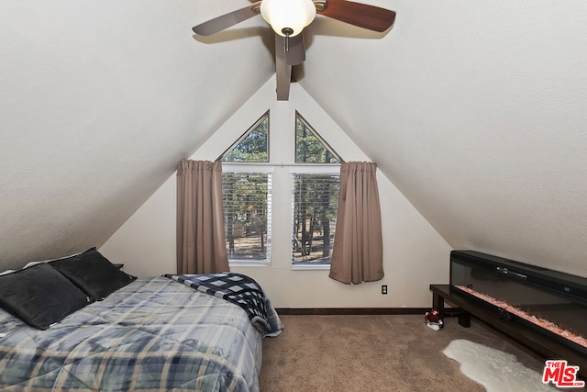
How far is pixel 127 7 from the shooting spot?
1288mm

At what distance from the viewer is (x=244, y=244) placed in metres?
3.56

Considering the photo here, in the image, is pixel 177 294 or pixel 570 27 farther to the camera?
pixel 177 294

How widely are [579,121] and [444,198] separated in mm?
1551

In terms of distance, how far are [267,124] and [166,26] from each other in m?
2.03

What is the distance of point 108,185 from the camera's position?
2455 millimetres

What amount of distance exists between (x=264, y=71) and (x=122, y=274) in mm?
2599

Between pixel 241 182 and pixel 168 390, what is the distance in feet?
7.88

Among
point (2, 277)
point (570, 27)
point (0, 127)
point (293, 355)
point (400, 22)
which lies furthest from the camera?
point (293, 355)

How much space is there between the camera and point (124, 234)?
342 centimetres

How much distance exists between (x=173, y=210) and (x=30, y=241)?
136 centimetres

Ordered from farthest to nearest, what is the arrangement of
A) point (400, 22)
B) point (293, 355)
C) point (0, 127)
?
point (293, 355), point (400, 22), point (0, 127)

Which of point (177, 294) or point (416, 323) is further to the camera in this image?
point (416, 323)

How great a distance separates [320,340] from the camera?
2.82 m

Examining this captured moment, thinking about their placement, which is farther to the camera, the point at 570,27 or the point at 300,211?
the point at 300,211

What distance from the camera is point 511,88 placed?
50.0 inches

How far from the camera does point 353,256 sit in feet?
11.0

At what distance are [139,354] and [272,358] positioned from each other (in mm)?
1296

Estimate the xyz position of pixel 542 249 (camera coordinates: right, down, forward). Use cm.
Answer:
(187, 40, 210)

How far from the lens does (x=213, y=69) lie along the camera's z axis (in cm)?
231

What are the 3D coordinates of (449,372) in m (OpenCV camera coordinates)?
(1.28, 1.44, 2.29)

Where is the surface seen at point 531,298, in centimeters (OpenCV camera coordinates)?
(190, 82, 223)

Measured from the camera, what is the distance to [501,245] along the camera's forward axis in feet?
8.38
